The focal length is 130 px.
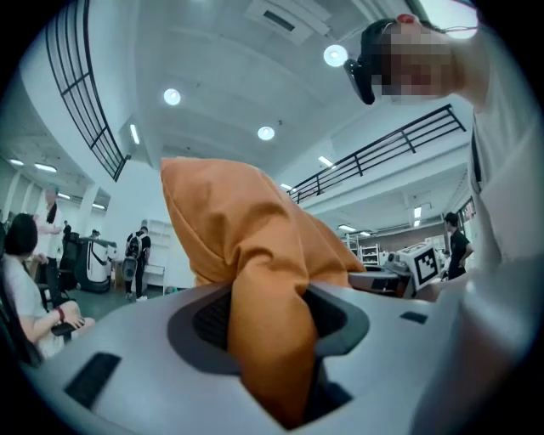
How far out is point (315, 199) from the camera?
137.25 inches

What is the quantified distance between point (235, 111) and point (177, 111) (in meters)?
2.40

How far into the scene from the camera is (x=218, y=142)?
5.35 meters

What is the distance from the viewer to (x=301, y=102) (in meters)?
3.50

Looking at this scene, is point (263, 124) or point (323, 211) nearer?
point (323, 211)

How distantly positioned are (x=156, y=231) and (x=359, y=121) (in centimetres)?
661.8

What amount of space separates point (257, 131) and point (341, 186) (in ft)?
13.81

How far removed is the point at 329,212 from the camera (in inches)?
134.00

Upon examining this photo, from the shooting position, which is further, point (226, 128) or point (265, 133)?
point (226, 128)

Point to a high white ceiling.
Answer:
[222, 60]

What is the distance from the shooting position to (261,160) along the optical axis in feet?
21.47

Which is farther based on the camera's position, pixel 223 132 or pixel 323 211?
pixel 223 132

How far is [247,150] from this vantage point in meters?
5.93

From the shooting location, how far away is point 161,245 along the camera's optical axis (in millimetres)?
2926

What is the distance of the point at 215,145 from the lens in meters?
5.52

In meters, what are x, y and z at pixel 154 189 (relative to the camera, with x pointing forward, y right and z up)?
(3.049, -3.501, 0.827)

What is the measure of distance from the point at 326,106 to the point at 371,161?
2.75 meters

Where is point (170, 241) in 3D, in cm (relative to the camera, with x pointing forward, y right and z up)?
(311.2, -286.9, -70.7)
